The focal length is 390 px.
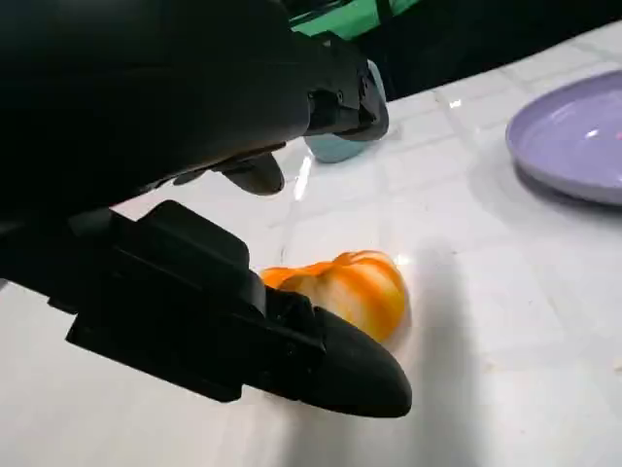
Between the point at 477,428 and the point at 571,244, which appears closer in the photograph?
the point at 477,428

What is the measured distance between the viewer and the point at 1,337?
0.39m

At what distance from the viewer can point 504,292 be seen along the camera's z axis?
213 millimetres

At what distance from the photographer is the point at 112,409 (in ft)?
0.82

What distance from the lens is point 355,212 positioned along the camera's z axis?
338mm

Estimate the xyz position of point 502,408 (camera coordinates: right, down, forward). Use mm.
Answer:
(81, 76, 165)

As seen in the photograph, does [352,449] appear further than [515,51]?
No

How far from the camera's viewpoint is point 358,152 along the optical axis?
0.43 meters

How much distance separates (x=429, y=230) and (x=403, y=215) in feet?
0.10

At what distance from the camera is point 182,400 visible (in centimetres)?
23.4

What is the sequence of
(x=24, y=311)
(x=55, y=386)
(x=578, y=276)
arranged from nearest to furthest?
1. (x=578, y=276)
2. (x=55, y=386)
3. (x=24, y=311)

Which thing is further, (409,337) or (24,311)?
(24,311)

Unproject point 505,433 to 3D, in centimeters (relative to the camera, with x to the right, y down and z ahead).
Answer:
(7.8, 8.2, 15.7)

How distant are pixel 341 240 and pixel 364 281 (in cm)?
11.4

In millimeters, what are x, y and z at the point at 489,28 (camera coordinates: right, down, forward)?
(278, -333, 608)

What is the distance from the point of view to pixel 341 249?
30.1 centimetres

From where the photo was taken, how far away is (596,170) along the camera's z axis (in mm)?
263

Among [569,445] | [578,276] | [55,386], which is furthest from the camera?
[55,386]

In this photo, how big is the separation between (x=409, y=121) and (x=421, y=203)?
7.31 inches

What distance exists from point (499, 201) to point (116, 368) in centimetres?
30.8

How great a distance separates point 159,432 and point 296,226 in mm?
196

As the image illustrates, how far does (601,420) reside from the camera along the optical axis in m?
0.15

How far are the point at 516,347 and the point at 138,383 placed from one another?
236mm
